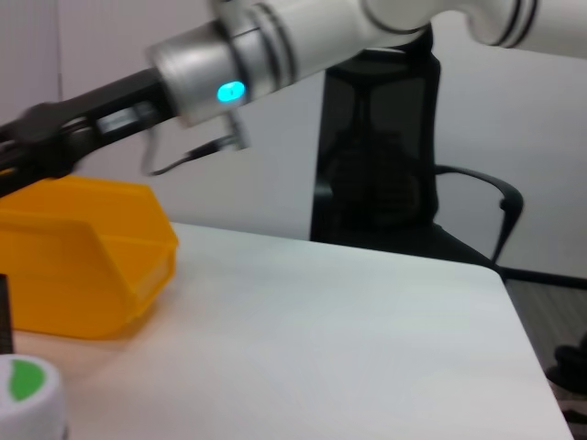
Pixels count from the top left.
checking depth order, point (552, 218) or point (102, 375) nearer the camera?
=> Point (102, 375)
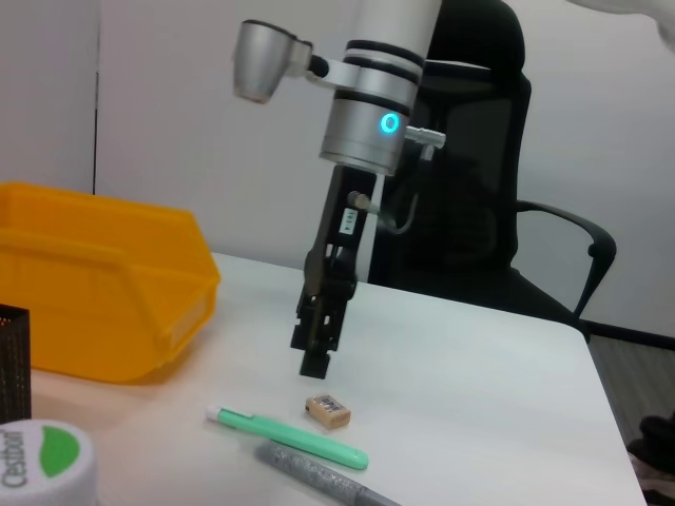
checking depth order, point (597, 20) or point (114, 244) nearer the camera?
=> Point (114, 244)
